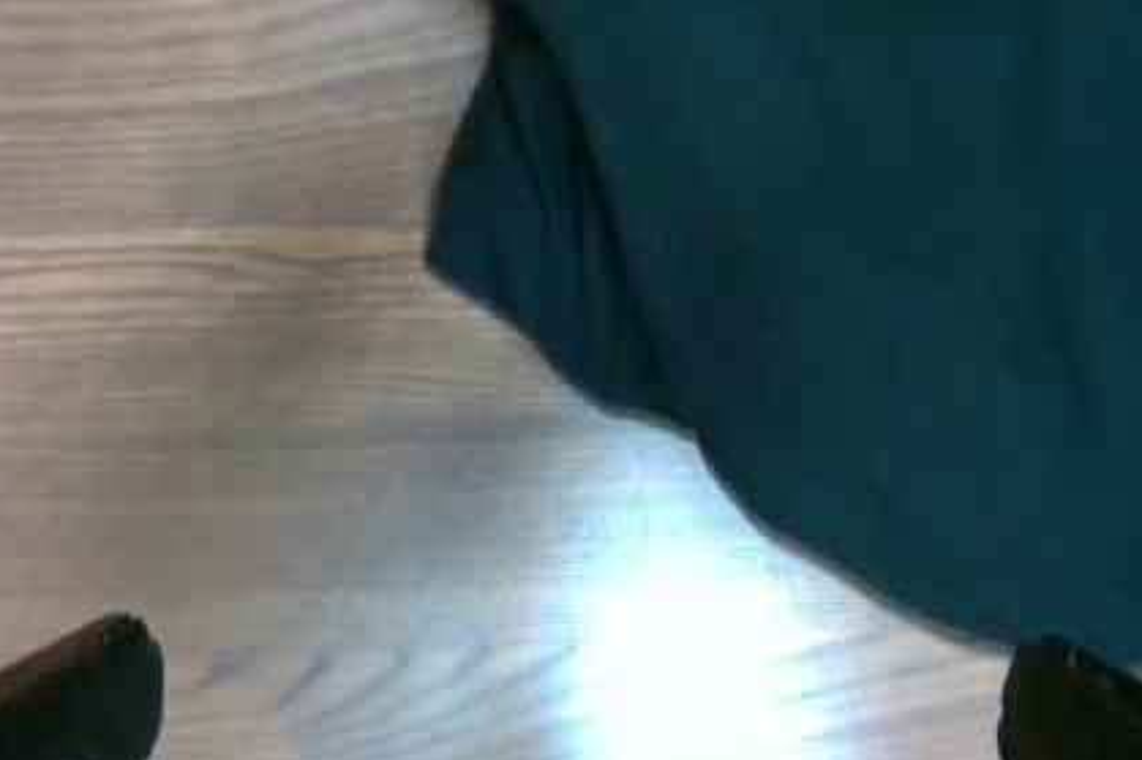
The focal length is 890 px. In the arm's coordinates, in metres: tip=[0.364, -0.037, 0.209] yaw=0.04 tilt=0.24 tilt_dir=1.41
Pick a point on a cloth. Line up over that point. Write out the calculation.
Cloth: pixel (949, 186)
Spot straight below the gripper: (555, 320)
Error right in the picture ≈ 0.121 m
Error up in the picture ≈ 0.045 m
Picture right, in the arm's axes = (cos(yaw), sin(yaw)) = (cos(0.04), sin(0.04)) = (0.999, 0.040)
Picture up, in the arm's axes = (-sin(yaw), cos(yaw)) = (-0.040, 0.999)
Move = error right × picture right + error up × picture up = 0.121 × (0.999, 0.040) + 0.045 × (-0.040, 0.999) = (0.119, 0.050) m
Goal = tip + move = (0.364, -0.037) + (0.119, 0.050) = (0.483, 0.013) m
Distance to move = √(0.119² + 0.050²) = 0.129 m
Lined up before the move (within 0.02 m)? 0.129 ≥ 0.02, so no
